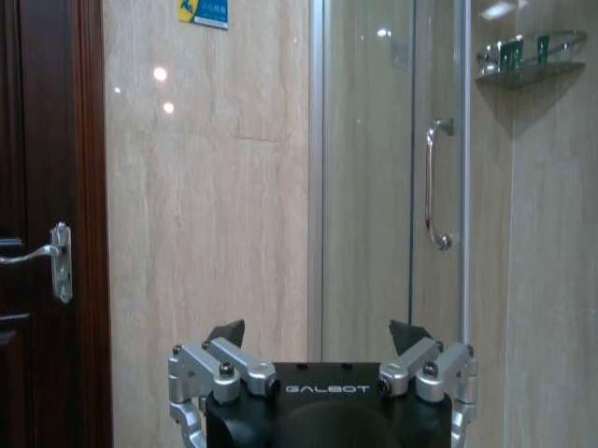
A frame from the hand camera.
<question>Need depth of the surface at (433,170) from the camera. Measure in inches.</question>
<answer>19</answer>
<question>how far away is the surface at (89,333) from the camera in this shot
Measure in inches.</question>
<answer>27</answer>
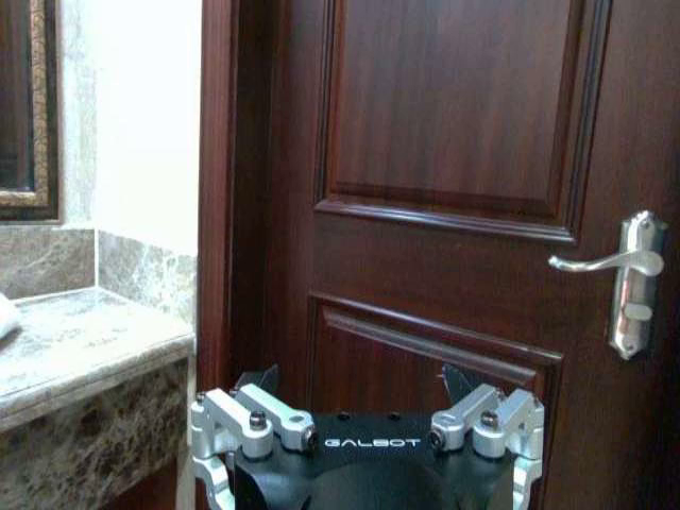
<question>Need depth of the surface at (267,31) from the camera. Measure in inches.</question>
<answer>26</answer>
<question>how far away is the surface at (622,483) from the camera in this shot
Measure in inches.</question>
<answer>18</answer>
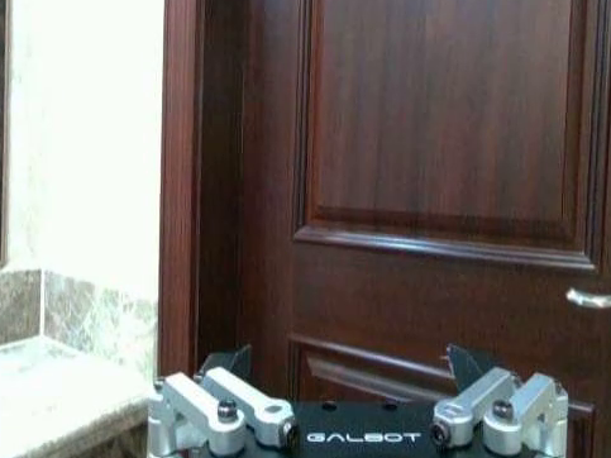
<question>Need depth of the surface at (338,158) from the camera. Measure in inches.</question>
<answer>25</answer>
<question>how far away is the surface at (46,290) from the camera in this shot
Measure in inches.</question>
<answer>35</answer>
